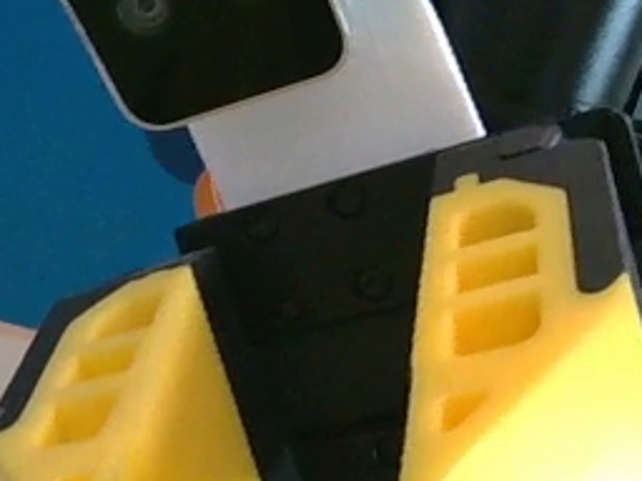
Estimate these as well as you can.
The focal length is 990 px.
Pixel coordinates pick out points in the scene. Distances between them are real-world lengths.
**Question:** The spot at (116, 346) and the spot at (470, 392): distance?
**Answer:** 5.9 cm

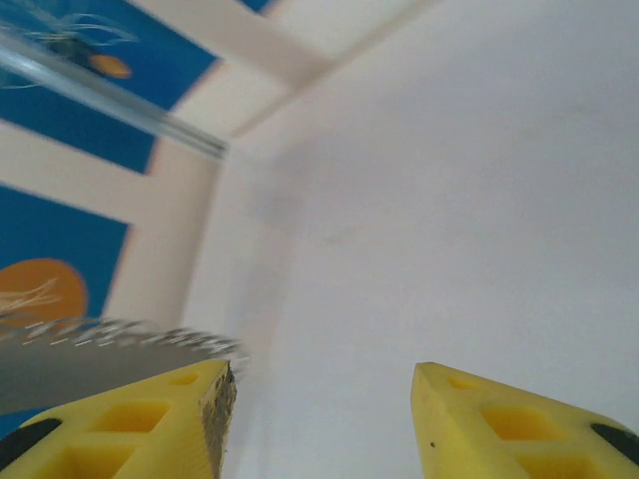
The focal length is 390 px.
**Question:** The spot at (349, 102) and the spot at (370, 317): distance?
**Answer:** 30.9 cm

